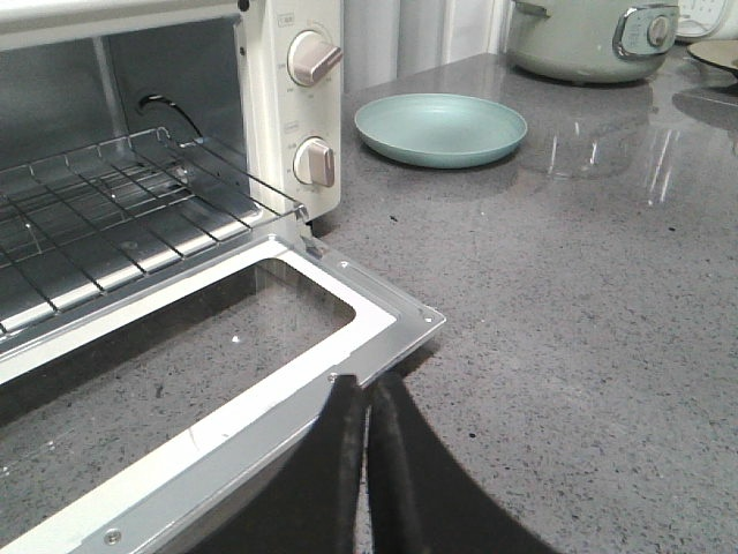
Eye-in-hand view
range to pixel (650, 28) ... 77.4 cm
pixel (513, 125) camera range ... 66.1 cm
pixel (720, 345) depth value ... 36.6 cm
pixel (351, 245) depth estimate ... 47.5 cm
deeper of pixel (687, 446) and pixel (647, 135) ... Pixel (647, 135)
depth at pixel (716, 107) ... 72.1 cm
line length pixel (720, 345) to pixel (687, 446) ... 9.5 cm
